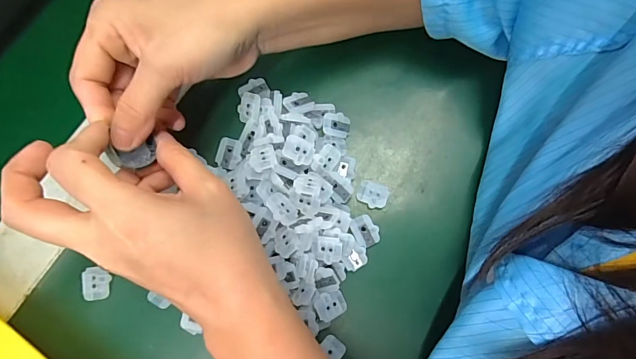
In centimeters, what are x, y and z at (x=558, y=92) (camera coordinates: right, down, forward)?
(14.0, -5.0, 22.5)

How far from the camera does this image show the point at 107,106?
22.6 cm

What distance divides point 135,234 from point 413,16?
22.2 cm

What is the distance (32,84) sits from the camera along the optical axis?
322 millimetres

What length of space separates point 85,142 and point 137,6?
0.248 ft

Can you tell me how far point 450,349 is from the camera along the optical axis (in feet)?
0.677

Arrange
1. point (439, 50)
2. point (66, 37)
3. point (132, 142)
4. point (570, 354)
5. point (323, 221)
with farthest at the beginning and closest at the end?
point (66, 37) → point (439, 50) → point (323, 221) → point (132, 142) → point (570, 354)

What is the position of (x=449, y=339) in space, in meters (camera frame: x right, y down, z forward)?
(0.072, 0.087, 0.207)

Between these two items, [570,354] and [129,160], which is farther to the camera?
[129,160]

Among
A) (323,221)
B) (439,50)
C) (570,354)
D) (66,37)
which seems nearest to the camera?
(570,354)

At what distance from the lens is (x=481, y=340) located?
194mm

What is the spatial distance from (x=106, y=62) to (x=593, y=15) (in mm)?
264

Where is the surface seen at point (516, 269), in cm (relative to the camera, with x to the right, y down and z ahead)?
(9.5, 4.3, 18.2)

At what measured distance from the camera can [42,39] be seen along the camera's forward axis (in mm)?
321

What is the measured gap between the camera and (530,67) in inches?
9.32

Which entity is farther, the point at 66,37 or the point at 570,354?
the point at 66,37

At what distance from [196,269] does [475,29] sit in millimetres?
229

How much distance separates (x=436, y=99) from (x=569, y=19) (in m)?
0.098

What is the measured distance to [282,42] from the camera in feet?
0.821

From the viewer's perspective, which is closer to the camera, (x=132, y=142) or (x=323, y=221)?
(x=132, y=142)

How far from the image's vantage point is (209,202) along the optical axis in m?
0.200

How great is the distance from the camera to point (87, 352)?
25.6cm

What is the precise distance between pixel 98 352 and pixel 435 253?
0.777 feet
